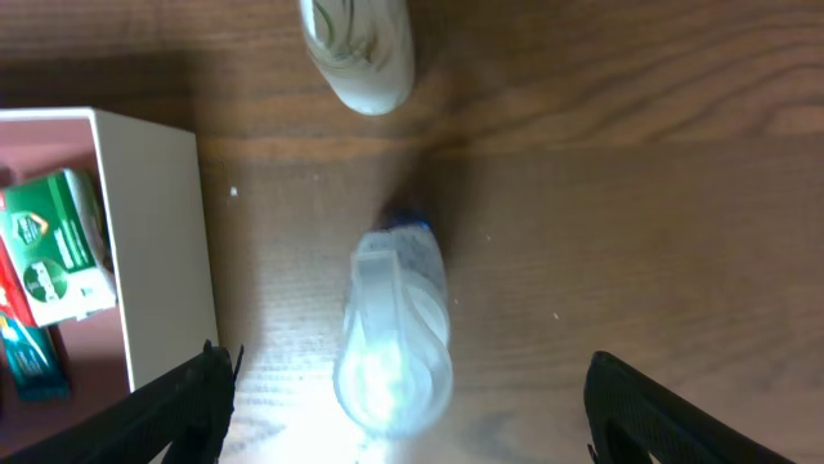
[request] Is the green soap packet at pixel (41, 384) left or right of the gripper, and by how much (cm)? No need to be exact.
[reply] 25 left
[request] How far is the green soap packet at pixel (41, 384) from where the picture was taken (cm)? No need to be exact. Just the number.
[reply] 28
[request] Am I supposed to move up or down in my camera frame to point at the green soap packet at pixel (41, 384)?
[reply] down
